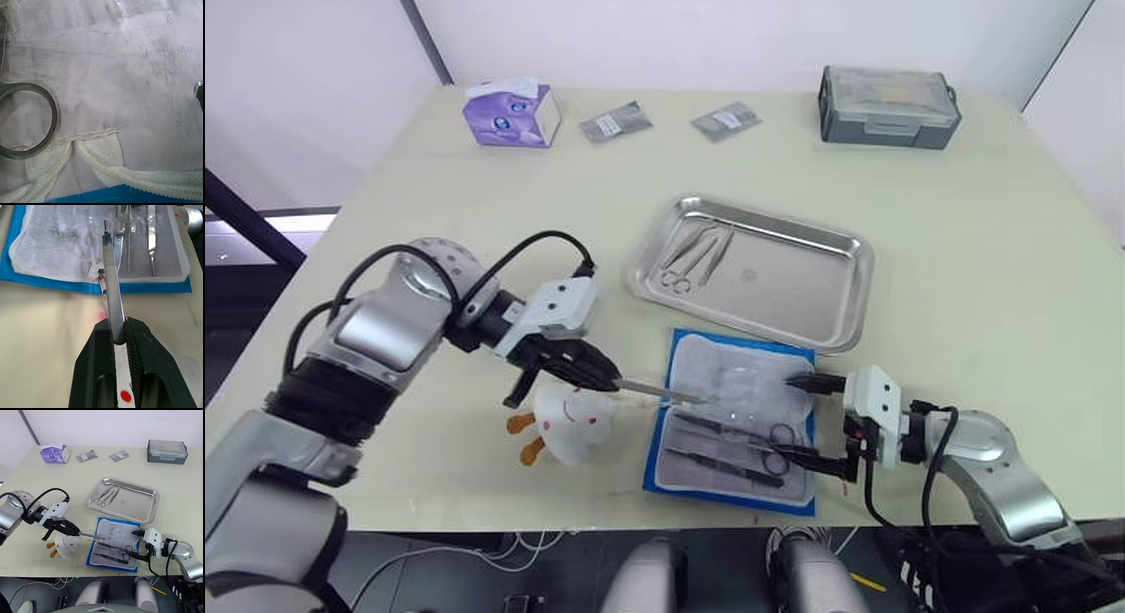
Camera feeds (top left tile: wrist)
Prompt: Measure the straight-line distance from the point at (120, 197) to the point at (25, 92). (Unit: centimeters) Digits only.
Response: 4.6

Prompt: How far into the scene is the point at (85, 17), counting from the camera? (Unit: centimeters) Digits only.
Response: 12.0

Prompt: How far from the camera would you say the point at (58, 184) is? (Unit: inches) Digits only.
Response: 3.5

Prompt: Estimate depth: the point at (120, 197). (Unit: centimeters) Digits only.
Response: 8.9

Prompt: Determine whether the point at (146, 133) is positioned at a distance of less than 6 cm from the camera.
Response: No.

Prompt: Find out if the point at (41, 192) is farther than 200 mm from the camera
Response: No.

